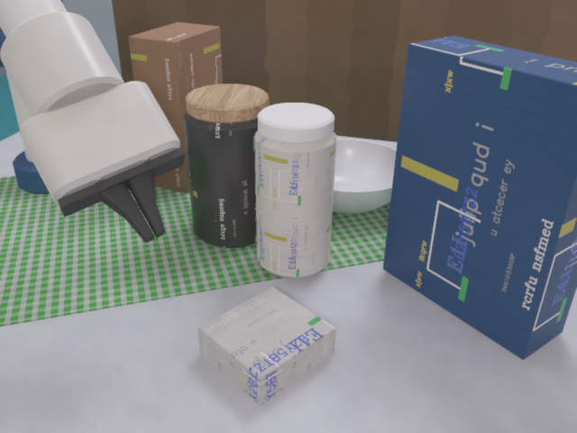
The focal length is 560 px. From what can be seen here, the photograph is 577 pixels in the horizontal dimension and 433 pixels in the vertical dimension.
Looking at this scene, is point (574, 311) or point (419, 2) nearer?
point (574, 311)

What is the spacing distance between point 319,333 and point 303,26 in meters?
0.704

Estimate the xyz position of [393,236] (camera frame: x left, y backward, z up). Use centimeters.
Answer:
(-9.6, -51.4, -1.9)

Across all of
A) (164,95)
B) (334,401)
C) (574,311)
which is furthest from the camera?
(164,95)

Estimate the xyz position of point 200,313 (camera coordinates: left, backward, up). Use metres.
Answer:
(0.076, -0.484, -0.083)

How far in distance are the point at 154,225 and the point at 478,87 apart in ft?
0.804

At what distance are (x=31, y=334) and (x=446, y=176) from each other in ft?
1.176

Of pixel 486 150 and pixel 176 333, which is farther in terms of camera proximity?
pixel 176 333

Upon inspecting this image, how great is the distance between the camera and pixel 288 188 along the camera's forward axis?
1.558ft

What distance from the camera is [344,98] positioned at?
102.8 centimetres

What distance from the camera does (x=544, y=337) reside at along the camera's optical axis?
443 millimetres

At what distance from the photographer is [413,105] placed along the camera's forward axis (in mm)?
451

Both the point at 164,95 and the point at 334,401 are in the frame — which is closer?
the point at 334,401

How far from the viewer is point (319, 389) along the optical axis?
0.410 meters

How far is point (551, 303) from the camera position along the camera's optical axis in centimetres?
42.1

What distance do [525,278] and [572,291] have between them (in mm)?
57

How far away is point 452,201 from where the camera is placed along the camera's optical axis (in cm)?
44.6

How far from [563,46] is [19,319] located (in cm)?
86.2

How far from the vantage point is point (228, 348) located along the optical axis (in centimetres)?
40.6

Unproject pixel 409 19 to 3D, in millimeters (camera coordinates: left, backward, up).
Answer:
(-202, -934, 327)

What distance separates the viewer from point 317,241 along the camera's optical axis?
508 mm

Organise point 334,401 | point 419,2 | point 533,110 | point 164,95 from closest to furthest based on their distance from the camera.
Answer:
1. point 533,110
2. point 334,401
3. point 164,95
4. point 419,2

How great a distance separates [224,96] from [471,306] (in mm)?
287
